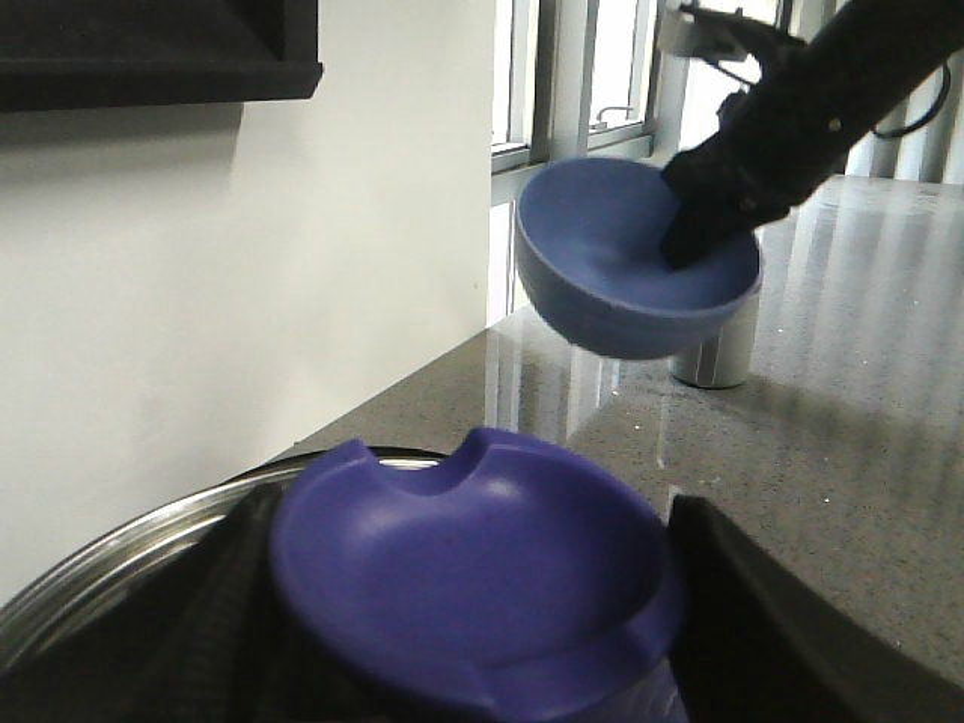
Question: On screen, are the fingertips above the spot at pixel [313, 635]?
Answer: yes

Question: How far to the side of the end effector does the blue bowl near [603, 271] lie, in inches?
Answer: 3.2 in to the right

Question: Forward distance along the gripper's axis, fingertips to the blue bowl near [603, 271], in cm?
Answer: 35.1 cm

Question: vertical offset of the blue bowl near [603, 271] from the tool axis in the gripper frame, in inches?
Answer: 2.2 in down

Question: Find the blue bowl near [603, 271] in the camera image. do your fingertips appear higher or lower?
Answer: lower

